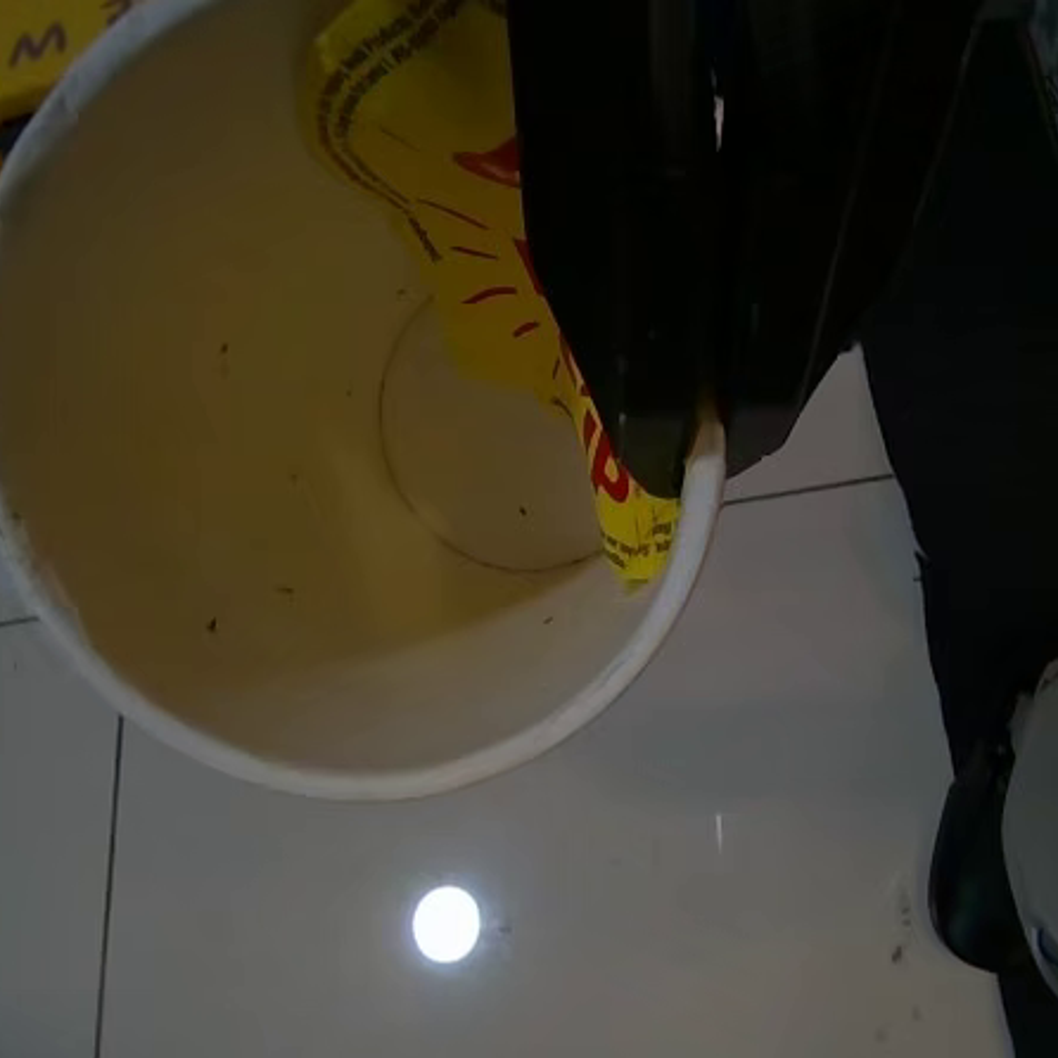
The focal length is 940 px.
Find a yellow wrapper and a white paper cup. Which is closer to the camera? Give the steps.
Yellow wrapper: at (406, 84), depth ≈ 8.4 cm
White paper cup: at (269, 575), depth ≈ 13.7 cm
Depths: 8.4 < 13.7
Answer: yellow wrapper
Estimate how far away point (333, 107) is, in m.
0.090
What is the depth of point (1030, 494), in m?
0.579
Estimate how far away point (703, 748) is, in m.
0.585
